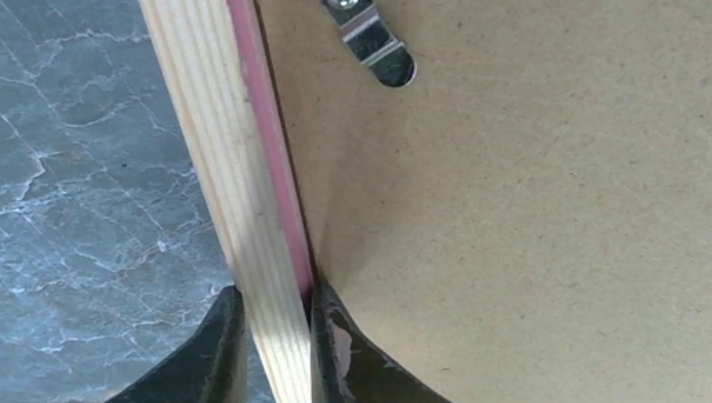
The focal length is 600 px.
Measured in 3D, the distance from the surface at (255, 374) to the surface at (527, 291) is 8.8 cm.
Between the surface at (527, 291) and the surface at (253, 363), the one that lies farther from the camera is the surface at (527, 291).
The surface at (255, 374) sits 8.7 cm from the camera.
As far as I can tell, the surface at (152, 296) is 17.4 cm from the camera.
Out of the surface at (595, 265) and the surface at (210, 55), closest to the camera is the surface at (210, 55).
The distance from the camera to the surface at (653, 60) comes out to 11.4 cm.
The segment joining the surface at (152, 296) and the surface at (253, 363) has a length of 9.4 cm.
